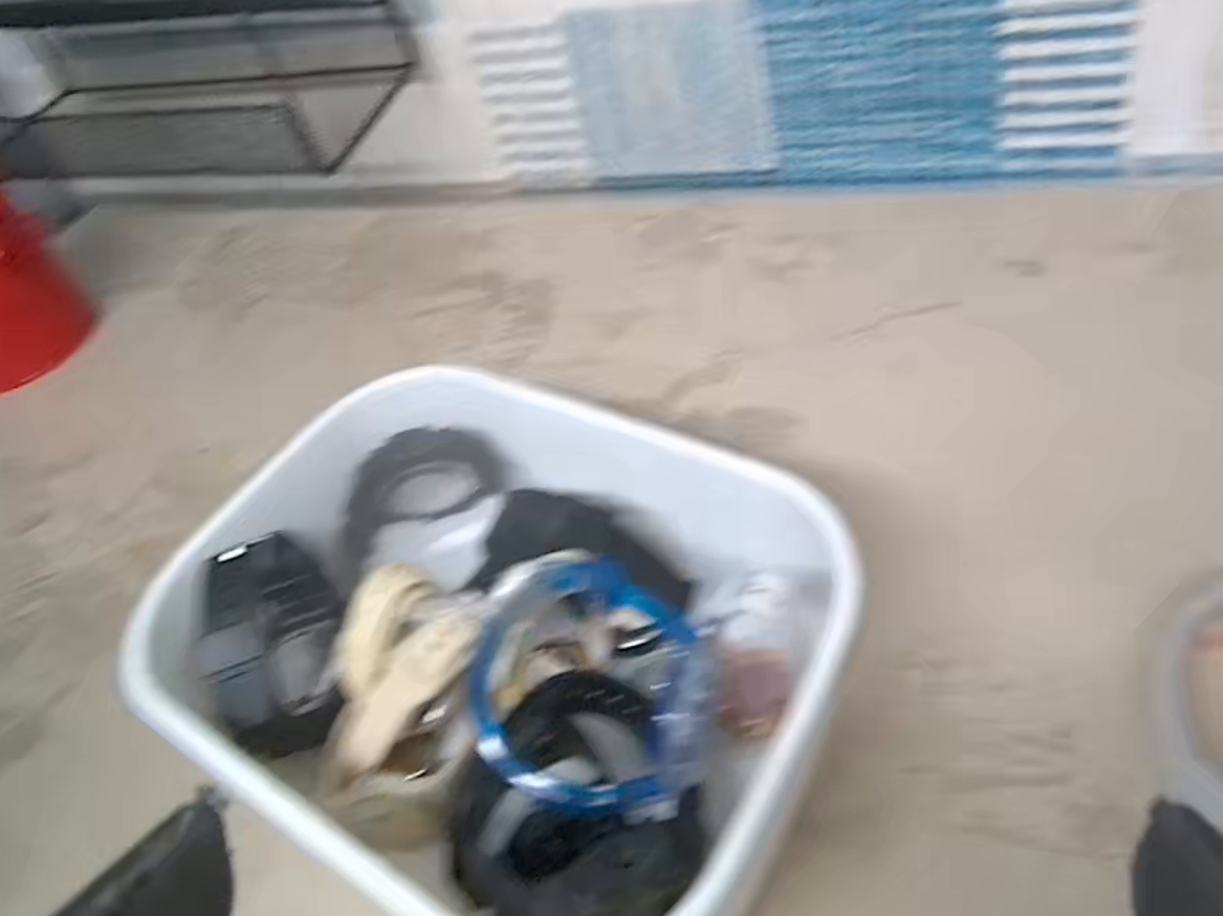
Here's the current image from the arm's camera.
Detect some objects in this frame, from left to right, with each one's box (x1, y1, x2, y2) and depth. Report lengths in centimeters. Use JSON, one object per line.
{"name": "tape roll", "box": [341, 428, 506, 577], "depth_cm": 40.6}
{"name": "tape roll", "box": [466, 555, 714, 821], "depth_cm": 27.2}

